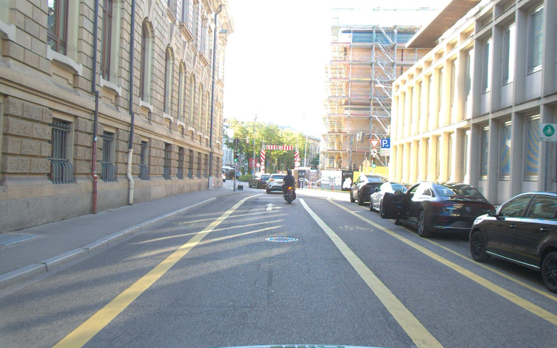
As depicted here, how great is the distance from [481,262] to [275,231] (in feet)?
17.4

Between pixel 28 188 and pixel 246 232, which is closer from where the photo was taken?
pixel 28 188

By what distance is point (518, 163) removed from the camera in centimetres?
1753

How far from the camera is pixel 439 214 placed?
1214 centimetres

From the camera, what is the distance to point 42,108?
1124cm

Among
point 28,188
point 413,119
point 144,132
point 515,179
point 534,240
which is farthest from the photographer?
point 413,119

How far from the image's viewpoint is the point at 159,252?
919cm

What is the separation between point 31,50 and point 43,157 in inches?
93.6

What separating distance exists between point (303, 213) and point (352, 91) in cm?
4064

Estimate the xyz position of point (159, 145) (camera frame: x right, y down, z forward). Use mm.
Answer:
(-5906, -1172, 22476)

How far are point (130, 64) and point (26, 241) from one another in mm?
10273

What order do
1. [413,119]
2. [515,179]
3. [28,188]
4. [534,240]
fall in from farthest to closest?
[413,119]
[515,179]
[28,188]
[534,240]

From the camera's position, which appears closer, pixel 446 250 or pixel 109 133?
pixel 446 250

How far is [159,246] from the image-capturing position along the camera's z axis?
32.3 ft

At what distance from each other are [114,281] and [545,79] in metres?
14.9

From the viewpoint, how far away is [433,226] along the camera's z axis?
12.3 m

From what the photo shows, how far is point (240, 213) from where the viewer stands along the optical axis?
59.2ft

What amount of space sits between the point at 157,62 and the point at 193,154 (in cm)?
1062

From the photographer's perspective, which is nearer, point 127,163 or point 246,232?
point 246,232

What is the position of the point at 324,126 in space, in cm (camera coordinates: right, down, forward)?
(587, -605, 6633)

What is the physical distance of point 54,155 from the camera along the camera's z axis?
12196 mm

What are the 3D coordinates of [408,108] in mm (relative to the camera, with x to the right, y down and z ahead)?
(8910, -4223, 33154)

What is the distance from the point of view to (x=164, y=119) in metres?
23.5
